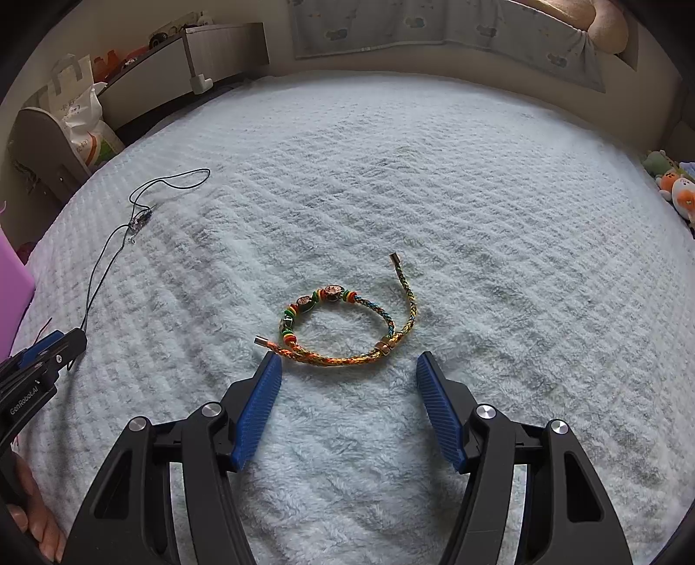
### Compute the depth of the point at 570,309 in camera coordinates.
A. 22.9 cm
B. 6.7 cm
C. 12.4 cm
D. 42.2 cm
C.

### Please report the distance between the lens and the point at 454,93.
A. 42.5 cm
B. 116.3 cm
C. 192.5 cm
D. 70.3 cm
A.

### Is the point at 219,103 set back farther from the camera than the point at 401,166?
A. Yes
B. No
A.

### For the point at 473,404 and the point at 469,82, which is farther from the camera?
A. the point at 473,404
B. the point at 469,82
B.

